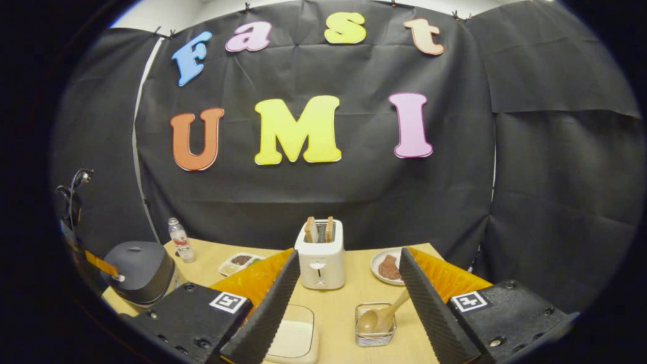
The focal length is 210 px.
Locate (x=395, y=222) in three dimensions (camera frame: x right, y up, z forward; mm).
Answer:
(304, -198, 810)

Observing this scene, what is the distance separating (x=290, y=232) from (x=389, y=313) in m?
0.617

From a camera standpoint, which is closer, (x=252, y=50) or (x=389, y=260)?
(x=389, y=260)

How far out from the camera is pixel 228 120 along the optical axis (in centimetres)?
79.0

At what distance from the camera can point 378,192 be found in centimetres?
79.7

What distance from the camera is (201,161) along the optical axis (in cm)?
81.3

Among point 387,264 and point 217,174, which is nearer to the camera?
point 387,264

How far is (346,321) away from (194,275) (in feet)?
1.724

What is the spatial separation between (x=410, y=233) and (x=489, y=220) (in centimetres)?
45.1

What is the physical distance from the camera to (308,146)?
0.814m

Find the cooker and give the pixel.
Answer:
(136, 270)

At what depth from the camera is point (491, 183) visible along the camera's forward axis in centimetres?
73.1

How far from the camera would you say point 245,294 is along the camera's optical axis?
0.083 metres

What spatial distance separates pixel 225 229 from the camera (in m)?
0.854

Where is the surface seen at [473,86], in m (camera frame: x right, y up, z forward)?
(0.733, 0.542, 0.686)

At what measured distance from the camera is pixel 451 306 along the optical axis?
5.9cm

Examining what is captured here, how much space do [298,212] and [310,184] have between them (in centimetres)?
14.4

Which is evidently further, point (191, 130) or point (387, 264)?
point (191, 130)

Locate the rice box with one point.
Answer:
(294, 339)

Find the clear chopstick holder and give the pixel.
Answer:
(373, 326)
